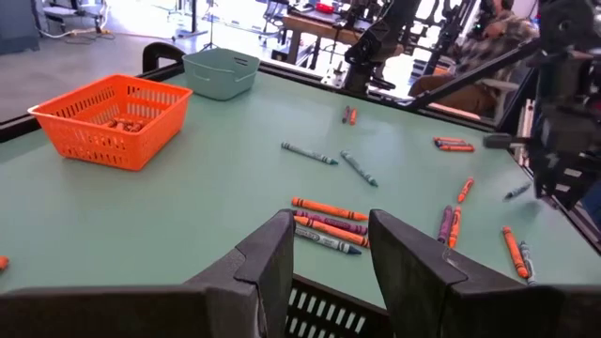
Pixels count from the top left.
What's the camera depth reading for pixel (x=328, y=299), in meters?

about 0.212 m

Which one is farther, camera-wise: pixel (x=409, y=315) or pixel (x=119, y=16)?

pixel (x=119, y=16)

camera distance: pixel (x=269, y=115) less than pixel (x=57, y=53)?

yes

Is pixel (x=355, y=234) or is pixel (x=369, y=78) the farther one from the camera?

pixel (x=369, y=78)

